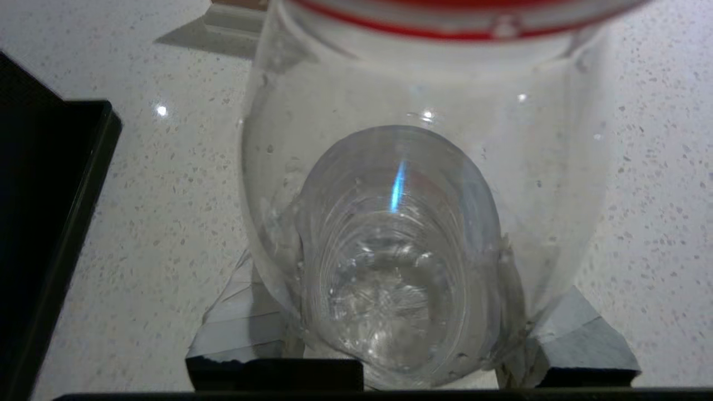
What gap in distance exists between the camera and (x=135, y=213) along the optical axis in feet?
0.698

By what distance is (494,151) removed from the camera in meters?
0.208

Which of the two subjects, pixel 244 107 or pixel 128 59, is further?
pixel 128 59

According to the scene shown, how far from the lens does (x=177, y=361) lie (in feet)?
0.605

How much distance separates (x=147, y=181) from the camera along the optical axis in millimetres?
219

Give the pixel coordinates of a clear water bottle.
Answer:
(424,167)

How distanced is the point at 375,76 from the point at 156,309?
7.40 inches

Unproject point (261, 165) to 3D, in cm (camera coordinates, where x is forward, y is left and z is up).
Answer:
(20.9, 5.8, 2.2)

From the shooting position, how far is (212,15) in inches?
10.17

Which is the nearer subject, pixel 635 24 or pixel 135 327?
pixel 135 327

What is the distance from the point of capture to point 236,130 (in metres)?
0.226

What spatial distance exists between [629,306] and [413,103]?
0.521ft

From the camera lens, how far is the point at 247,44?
24.8 centimetres

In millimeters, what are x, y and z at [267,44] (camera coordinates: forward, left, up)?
(243, 64, 108)

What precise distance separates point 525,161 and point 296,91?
5.70 inches

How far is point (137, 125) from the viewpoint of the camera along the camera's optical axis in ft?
0.765

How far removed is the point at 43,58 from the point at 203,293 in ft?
0.725

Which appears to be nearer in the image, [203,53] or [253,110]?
[253,110]
